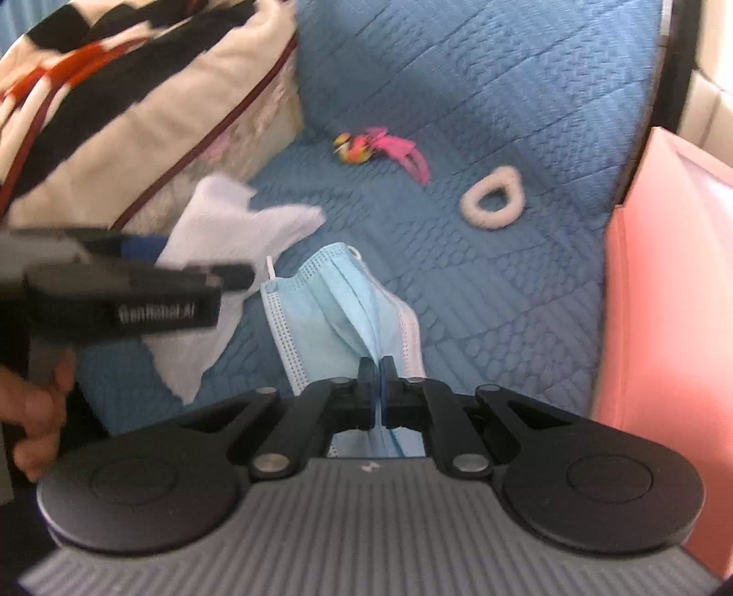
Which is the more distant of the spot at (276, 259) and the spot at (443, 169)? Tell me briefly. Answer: The spot at (443, 169) is deeper.
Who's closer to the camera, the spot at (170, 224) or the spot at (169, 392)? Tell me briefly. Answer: The spot at (169, 392), by the look of it.
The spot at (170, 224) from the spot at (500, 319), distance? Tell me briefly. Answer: Around 29.6 cm, point to point.
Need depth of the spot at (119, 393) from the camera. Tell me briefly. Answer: Depth: 18.7 cm.
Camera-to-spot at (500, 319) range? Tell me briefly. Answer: Depth: 21.7 cm.
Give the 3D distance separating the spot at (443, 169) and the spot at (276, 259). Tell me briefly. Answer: ~18.9 cm
